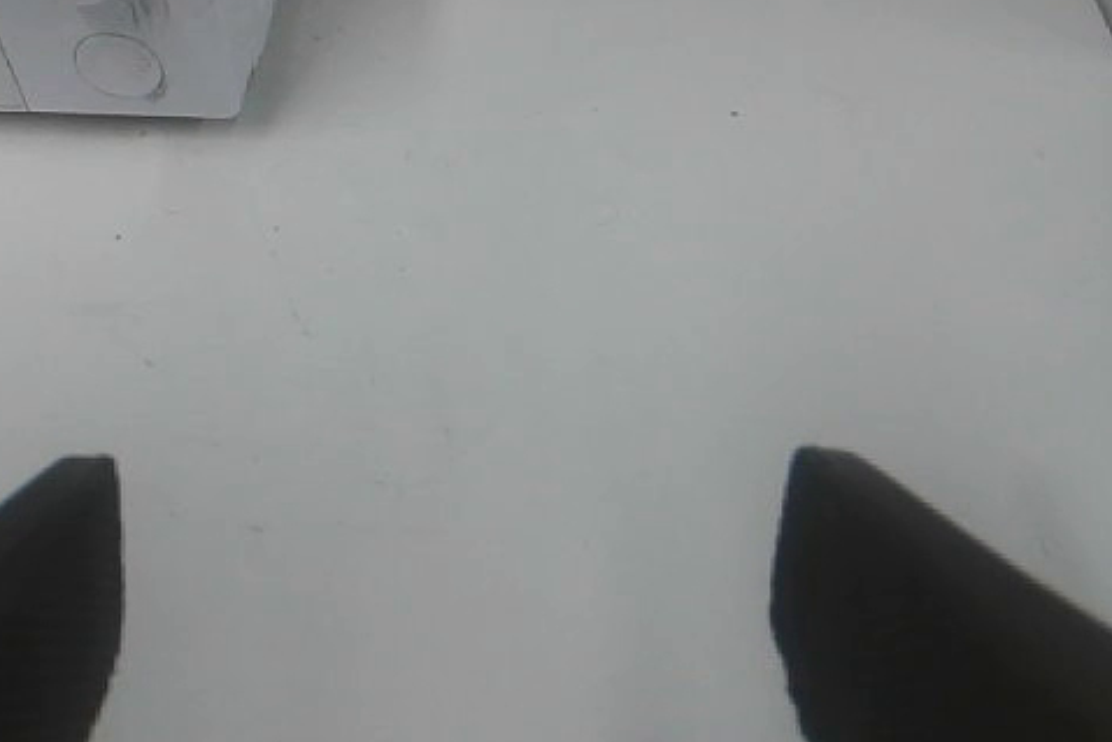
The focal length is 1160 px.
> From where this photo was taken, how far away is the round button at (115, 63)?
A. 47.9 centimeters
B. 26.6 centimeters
A. 47.9 centimeters
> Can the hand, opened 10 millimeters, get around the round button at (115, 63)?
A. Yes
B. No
B. No
